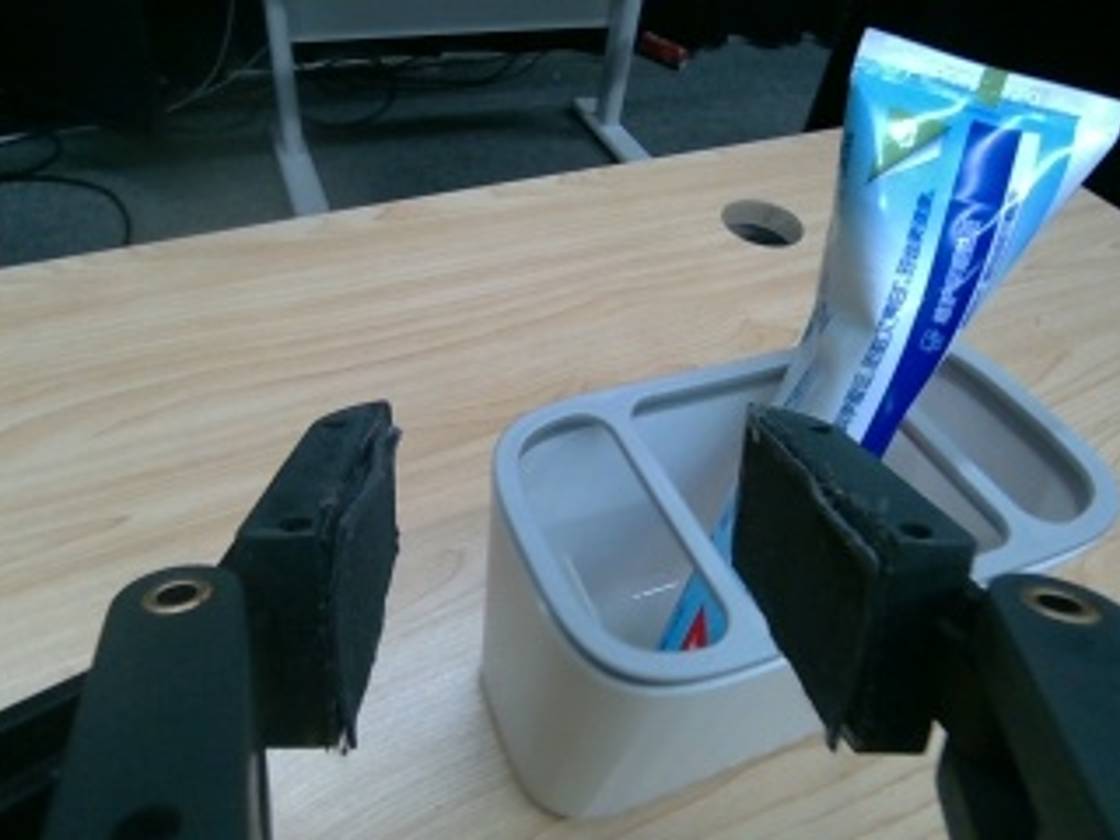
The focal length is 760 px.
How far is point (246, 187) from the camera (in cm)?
155.4
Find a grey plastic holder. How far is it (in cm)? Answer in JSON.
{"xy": [624, 715], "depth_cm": 15.9}
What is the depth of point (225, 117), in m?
1.724
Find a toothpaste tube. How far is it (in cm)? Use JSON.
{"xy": [974, 141], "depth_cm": 16.0}
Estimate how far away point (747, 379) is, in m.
0.209
